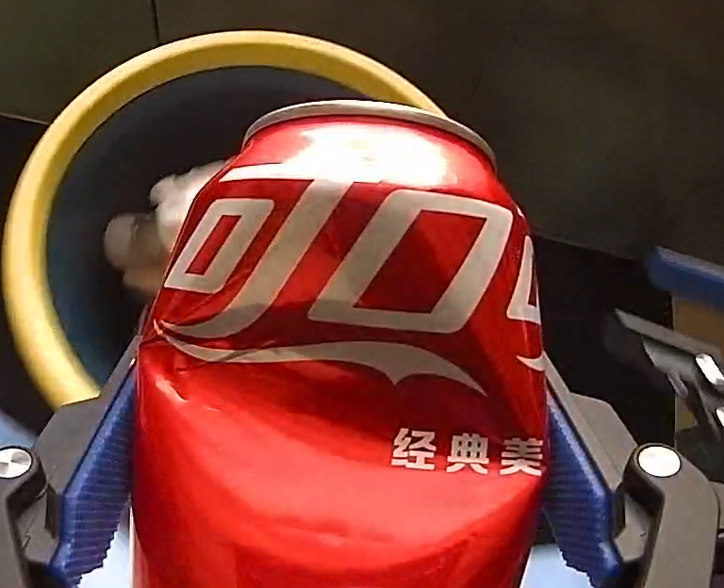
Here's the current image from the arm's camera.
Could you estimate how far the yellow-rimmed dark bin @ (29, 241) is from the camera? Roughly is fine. 23 cm
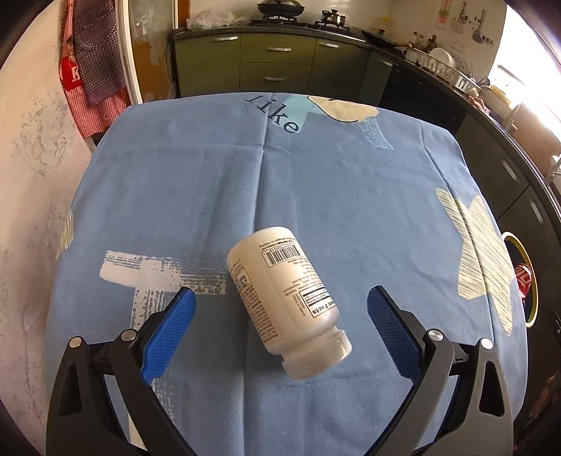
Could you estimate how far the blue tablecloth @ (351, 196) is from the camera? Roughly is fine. 20 cm
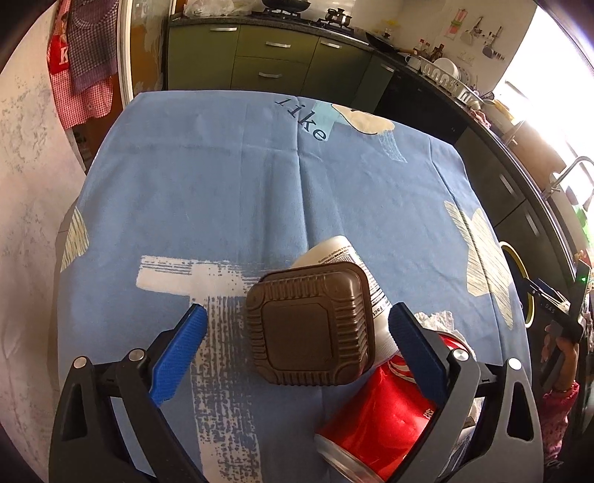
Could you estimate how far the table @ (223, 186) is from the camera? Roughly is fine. 20 cm
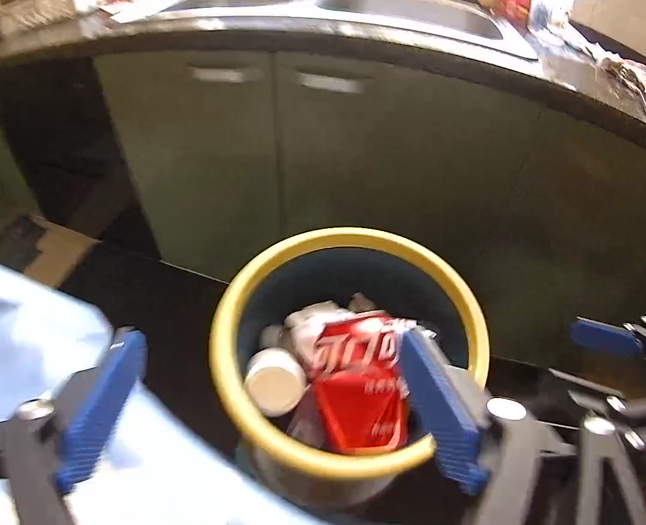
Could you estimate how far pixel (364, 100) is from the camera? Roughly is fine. 51 cm
